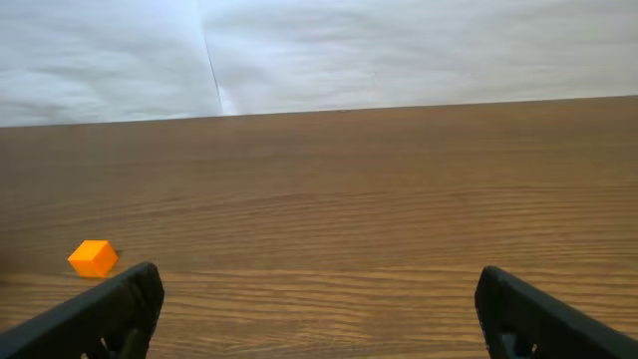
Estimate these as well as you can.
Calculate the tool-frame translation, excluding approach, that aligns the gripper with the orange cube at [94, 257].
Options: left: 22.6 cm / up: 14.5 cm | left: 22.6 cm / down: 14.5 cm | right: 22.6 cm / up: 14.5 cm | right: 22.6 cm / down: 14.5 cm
left: 22.6 cm / down: 14.5 cm
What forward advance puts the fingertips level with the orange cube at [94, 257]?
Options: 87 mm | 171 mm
171 mm
